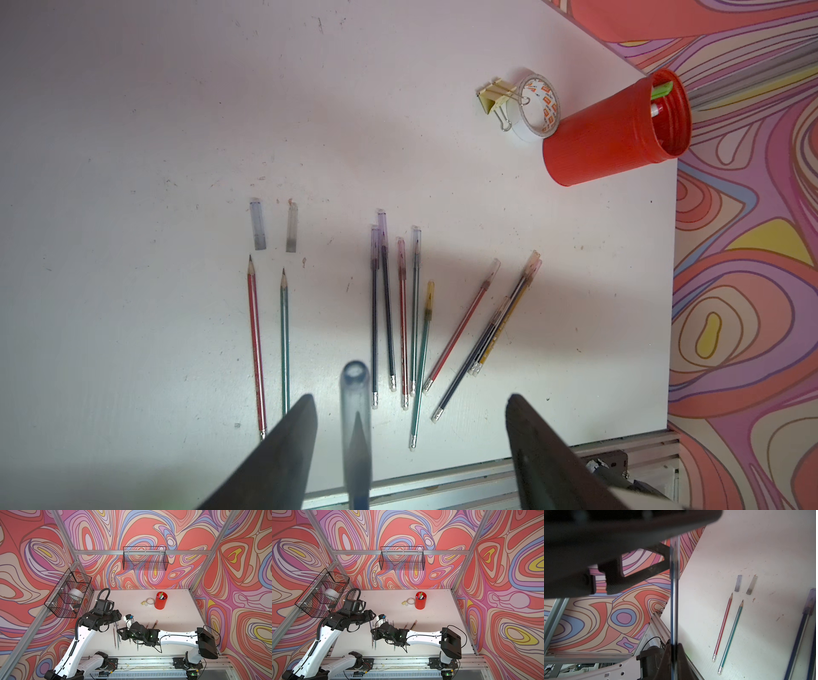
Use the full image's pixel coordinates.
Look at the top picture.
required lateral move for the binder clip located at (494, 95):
Right.
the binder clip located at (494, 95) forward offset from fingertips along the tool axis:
40.3 centimetres.
